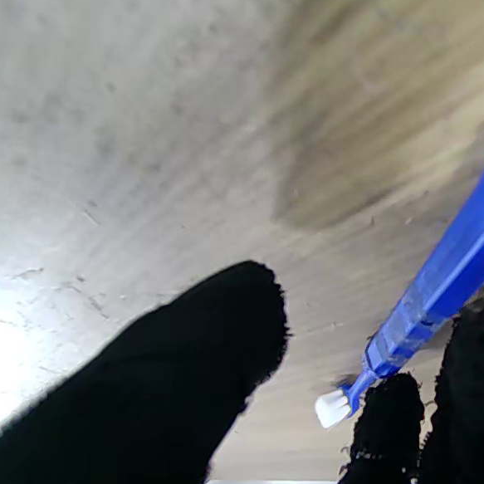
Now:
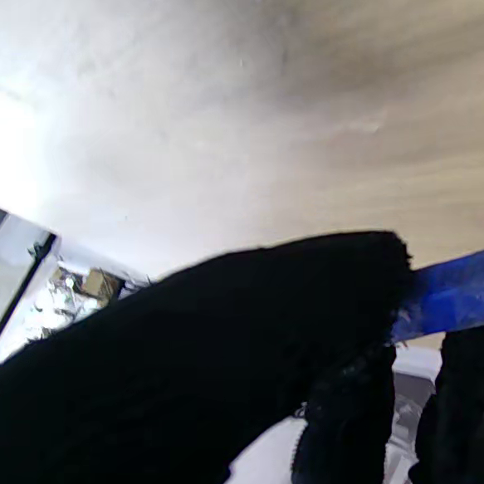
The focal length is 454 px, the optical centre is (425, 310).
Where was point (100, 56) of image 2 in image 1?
out of view
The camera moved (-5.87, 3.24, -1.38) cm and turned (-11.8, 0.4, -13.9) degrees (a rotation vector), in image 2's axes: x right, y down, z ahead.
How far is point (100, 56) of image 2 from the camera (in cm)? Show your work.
In image 1: out of view, so can't triangulate
Depth ≈ 20.9 cm
